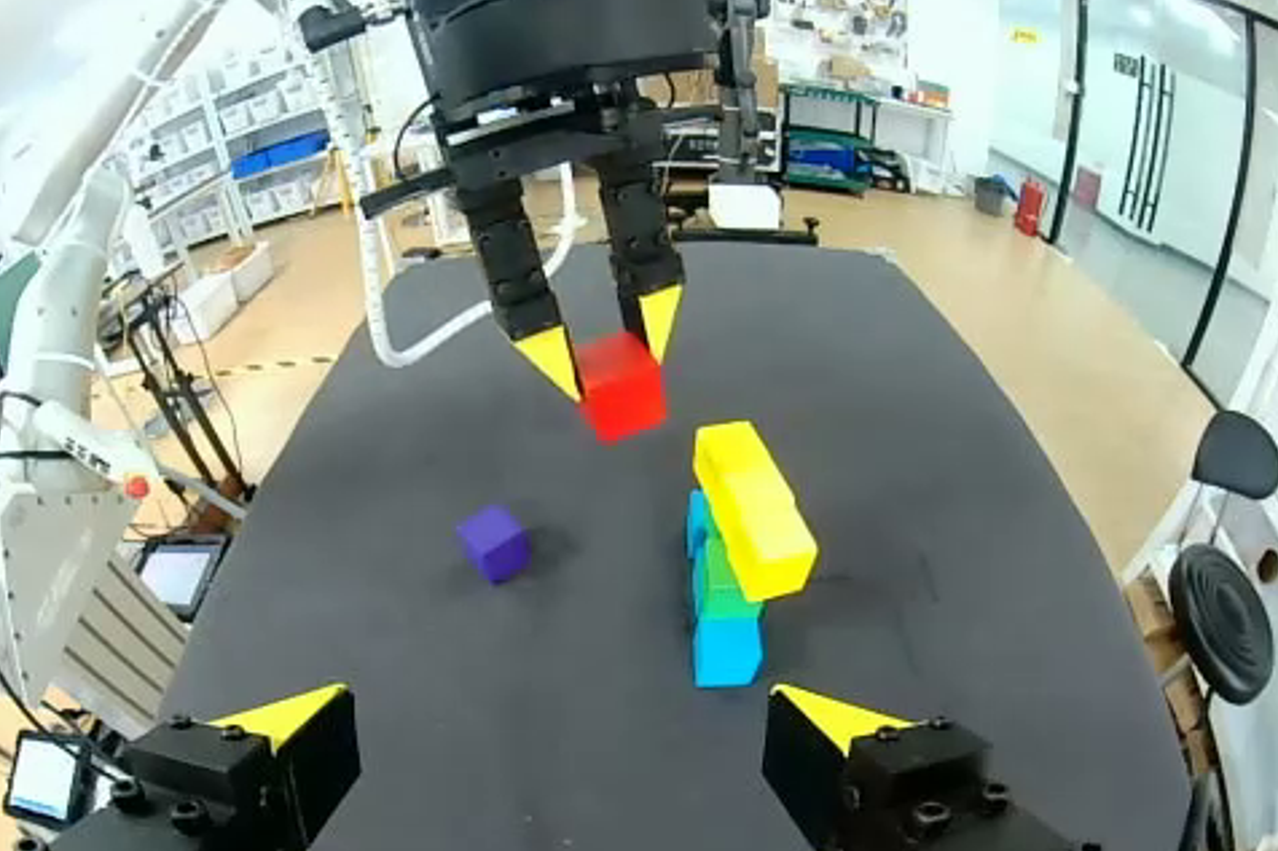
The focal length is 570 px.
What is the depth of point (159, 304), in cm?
111.4
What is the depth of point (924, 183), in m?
3.349
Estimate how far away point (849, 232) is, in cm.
267.5
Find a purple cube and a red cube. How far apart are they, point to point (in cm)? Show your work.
Purple cube: pixel (495, 540), depth ≈ 32.9 cm
Red cube: pixel (621, 374), depth ≈ 22.3 cm
Difference in the image plane ≈ 10.0 cm
Depth difference = 32.9 - 22.3 = 10.6 cm
Distance = √(difference in the image plane² + depth difference²) = √(10.0² + 10.6²) = 14.6 cm
